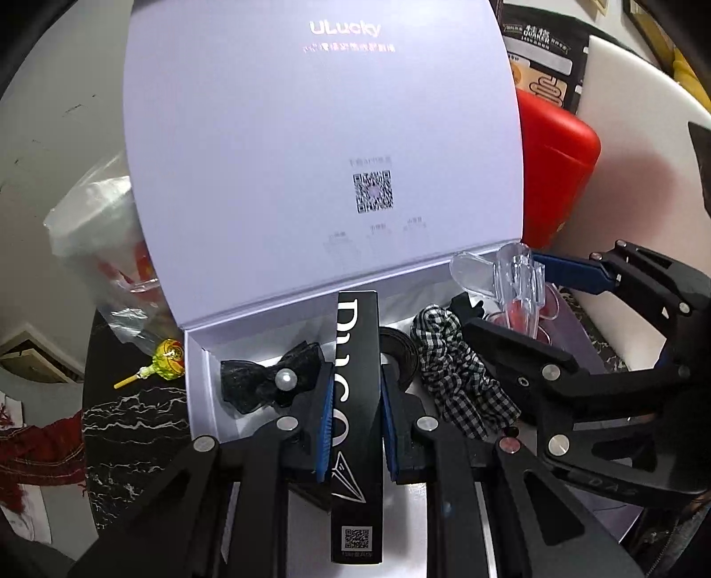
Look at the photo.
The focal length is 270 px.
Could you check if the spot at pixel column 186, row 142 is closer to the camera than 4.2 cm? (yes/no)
No

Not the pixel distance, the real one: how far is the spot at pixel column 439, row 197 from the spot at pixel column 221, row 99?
11.8 cm

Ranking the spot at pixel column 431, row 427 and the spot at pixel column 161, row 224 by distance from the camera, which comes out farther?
The spot at pixel column 161, row 224

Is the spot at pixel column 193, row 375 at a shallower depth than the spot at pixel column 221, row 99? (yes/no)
No

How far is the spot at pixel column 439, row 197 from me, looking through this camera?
13.3 cm

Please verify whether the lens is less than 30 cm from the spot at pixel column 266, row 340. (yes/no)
Yes

